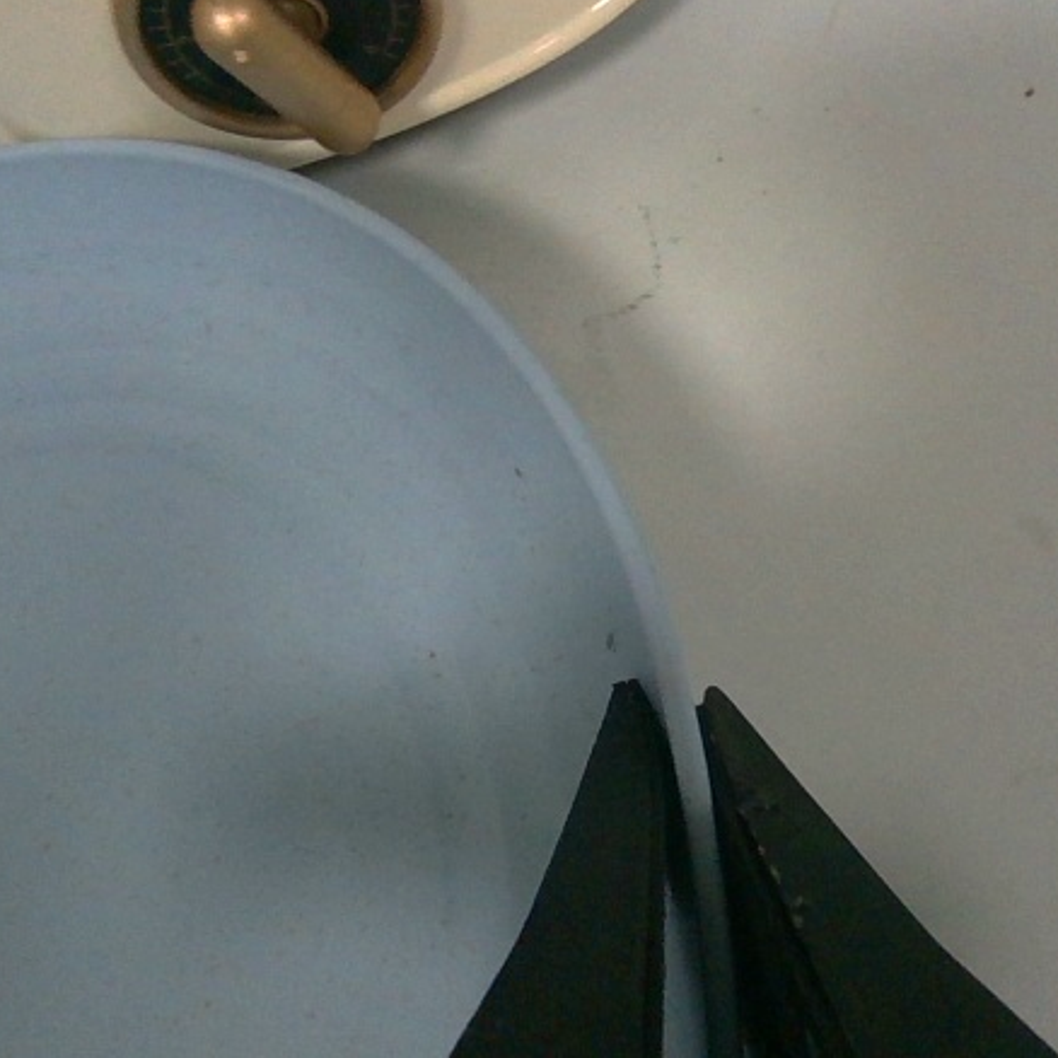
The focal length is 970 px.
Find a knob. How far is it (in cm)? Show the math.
Pixel: (274, 20)
Edge pixels: (117, 25), (438, 25)
Apparent size = 438 − 117 = 321 px
Real size ≈ 4.0 cm
Depth = focal length × real size / apparent size = 970 × 4.0 / 321 = 12.1 cm
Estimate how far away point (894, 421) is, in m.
0.136
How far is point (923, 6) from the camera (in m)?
0.152
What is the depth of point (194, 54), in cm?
12.3
